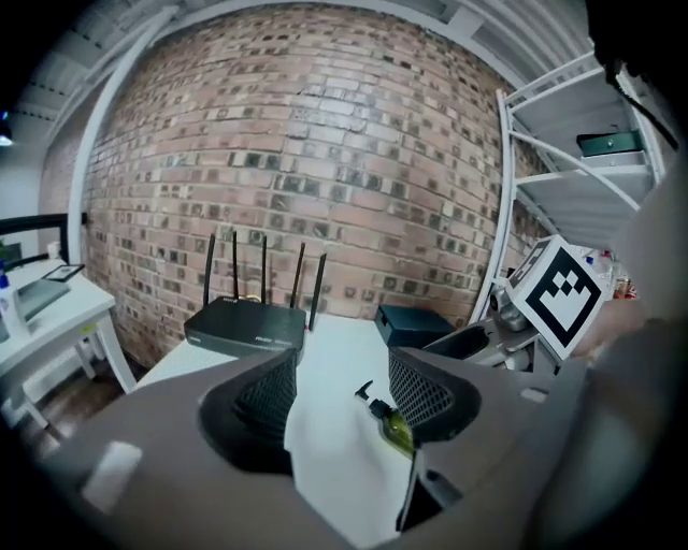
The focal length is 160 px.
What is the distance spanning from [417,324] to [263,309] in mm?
422

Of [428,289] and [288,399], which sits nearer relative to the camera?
[288,399]

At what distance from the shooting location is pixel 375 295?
1.749 feet

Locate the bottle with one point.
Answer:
[393, 425]

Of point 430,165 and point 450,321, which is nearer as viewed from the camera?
point 430,165

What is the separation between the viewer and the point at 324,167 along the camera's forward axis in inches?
17.03

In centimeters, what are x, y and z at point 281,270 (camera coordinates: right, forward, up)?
(-19.3, 48.8, 0.5)

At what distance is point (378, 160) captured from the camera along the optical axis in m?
0.44

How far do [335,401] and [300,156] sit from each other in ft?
1.99

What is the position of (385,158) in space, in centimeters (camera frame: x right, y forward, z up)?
(13.3, 44.1, 35.5)

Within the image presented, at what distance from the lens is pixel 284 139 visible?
40.0cm

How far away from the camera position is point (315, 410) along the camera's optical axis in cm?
20.7

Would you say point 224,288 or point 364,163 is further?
point 224,288

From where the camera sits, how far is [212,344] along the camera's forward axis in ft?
0.81

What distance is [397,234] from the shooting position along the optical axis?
496 mm

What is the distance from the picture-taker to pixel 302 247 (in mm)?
412

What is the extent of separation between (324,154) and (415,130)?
1.086 ft
